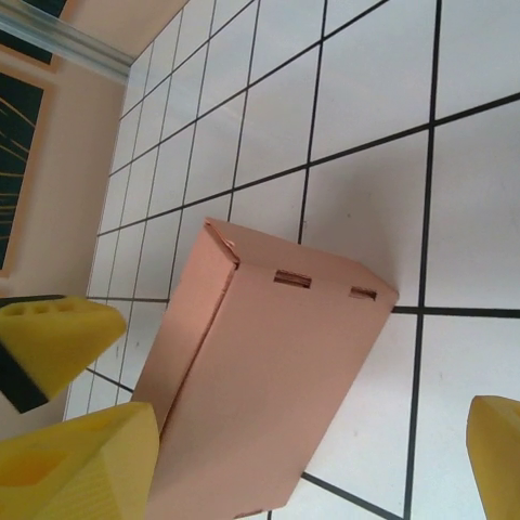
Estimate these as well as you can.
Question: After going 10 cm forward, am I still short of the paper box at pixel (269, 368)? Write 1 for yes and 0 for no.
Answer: 0

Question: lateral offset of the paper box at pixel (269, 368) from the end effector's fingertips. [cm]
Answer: Left by 1.7 cm

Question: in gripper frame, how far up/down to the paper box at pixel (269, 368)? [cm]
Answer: Down by 5.6 cm

